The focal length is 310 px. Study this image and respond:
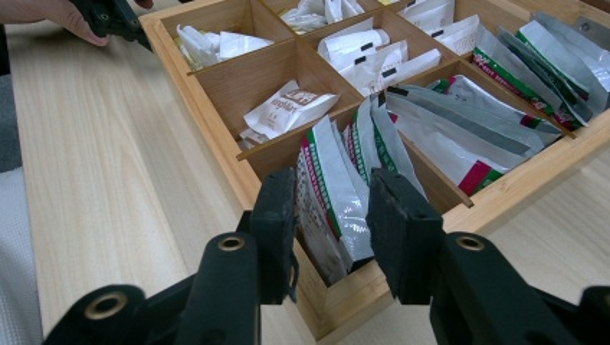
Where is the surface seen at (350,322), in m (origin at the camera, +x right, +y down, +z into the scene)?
(0.017, 0.053, 0.110)

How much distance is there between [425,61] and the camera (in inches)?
7.10

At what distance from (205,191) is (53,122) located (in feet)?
0.506

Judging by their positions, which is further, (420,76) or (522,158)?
(420,76)

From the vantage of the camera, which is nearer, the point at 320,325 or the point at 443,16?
the point at 320,325

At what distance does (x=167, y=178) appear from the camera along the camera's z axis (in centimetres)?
22.3

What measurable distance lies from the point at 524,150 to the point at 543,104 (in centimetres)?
3.4

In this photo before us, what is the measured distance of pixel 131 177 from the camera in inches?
8.85

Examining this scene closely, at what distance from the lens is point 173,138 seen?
245mm

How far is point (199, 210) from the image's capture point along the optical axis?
20.8 cm

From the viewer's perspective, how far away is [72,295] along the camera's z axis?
0.178 m

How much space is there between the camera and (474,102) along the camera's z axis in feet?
0.551

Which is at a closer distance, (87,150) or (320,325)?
(320,325)

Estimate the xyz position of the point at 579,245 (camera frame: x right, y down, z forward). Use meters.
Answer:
(0.171, 0.045, 0.192)

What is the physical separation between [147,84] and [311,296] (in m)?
0.260

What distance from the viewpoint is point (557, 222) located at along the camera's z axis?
0.659ft

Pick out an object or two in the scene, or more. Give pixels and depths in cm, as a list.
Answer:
- green-and-white tea packet (331,193): 12.5 cm

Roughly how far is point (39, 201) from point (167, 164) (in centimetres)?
8.7
